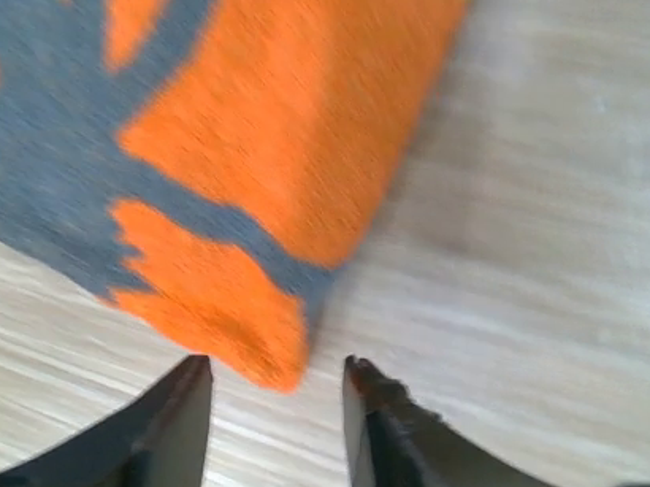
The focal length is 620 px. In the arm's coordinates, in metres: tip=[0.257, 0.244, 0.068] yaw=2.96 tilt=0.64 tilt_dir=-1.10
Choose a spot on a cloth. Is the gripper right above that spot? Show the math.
Cloth: pixel (168, 103)
Spot straight below the gripper: (347, 294)
Offset right in the picture: about -0.050 m
Offset up in the picture: about 0.056 m
Picture right, in the arm's axes = (cos(yaw), sin(yaw)) = (cos(2.96), sin(2.96)) = (-0.984, 0.181)
Picture up, in the arm's axes = (-sin(yaw), cos(yaw)) = (-0.181, -0.984)
Move = offset right * picture right + offset up * picture up = -0.050 * (-0.984, 0.181) + 0.056 * (-0.181, -0.984) = (0.039, -0.064) m
New position = tip + move = (0.257, 0.244) + (0.039, -0.064) = (0.296, 0.180) m
Distance to move = sqrt(0.039^2 + (-0.064)^2) = 0.075 m
Lined up (within 0.02 m)? 0.075 >= 0.02, so no
